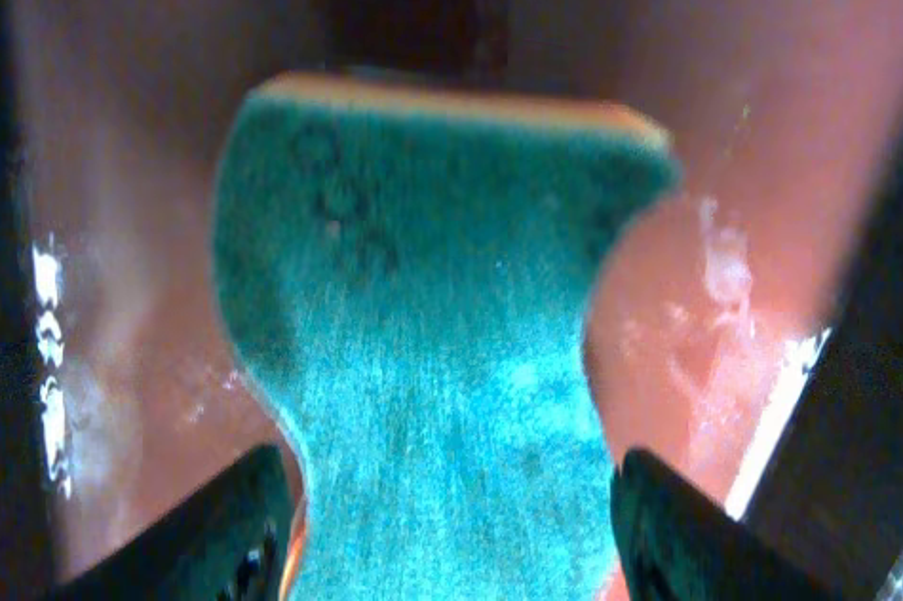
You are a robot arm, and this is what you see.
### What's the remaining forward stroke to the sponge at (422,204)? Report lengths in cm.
1.0 centimetres

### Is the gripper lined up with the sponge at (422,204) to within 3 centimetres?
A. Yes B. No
B

